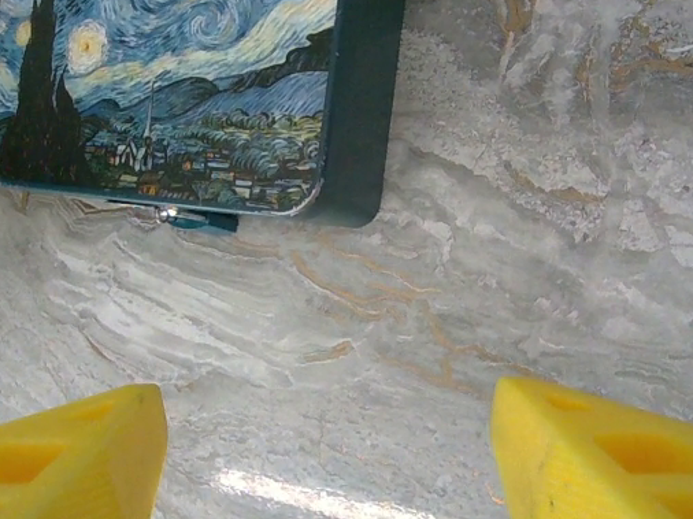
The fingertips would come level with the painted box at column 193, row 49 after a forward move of 5.3 inches.
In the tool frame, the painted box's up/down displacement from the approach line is 1.5 inches up.
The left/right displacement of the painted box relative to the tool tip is 1.9 inches left.
